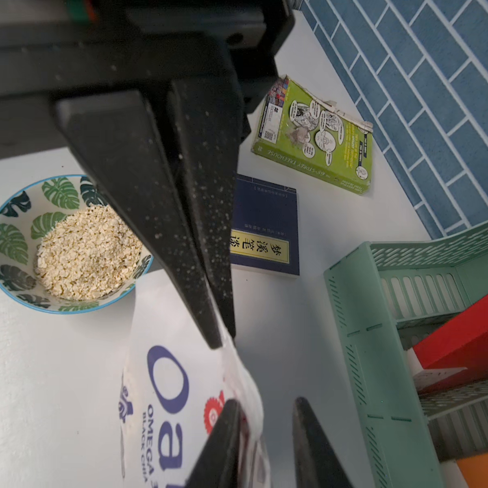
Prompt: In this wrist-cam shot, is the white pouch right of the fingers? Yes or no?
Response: No

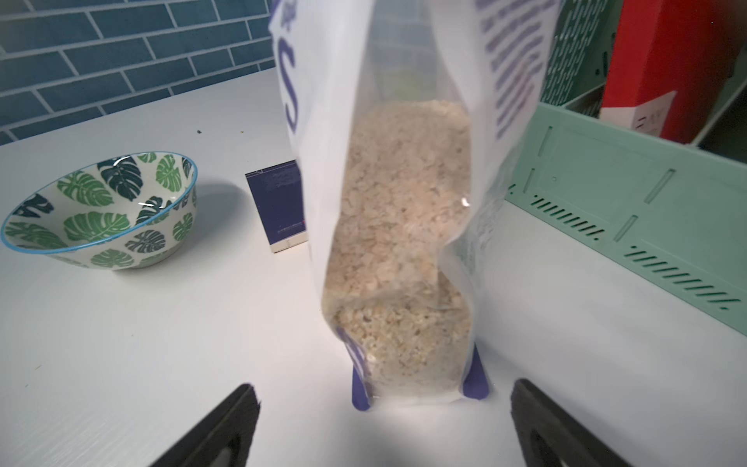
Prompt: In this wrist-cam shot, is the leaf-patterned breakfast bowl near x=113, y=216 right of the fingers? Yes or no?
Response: No

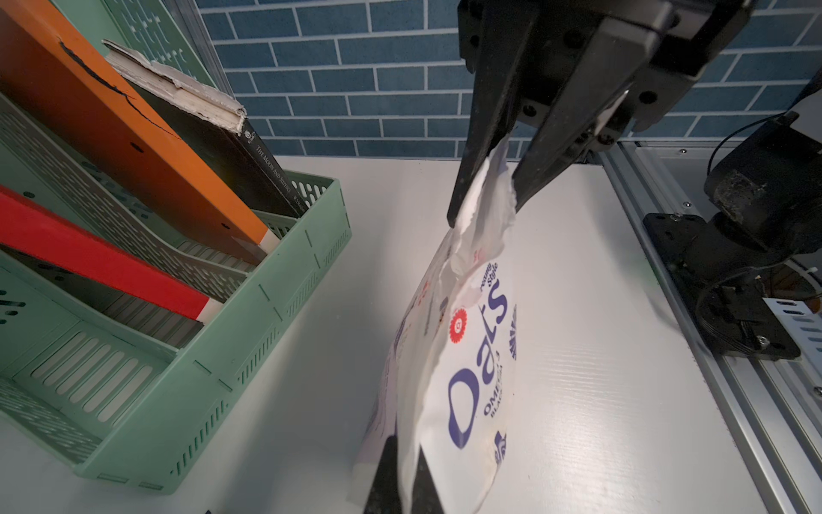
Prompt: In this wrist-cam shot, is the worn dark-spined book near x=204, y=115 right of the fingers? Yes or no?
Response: No

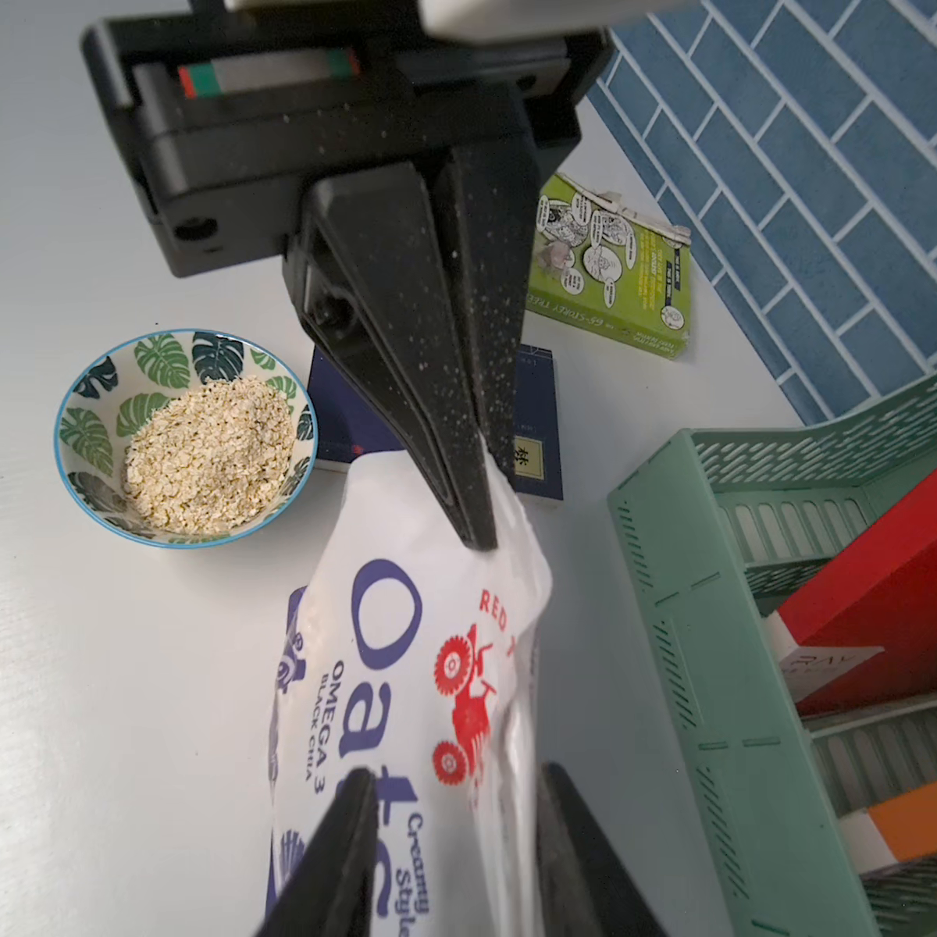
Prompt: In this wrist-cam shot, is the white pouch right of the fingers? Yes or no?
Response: No

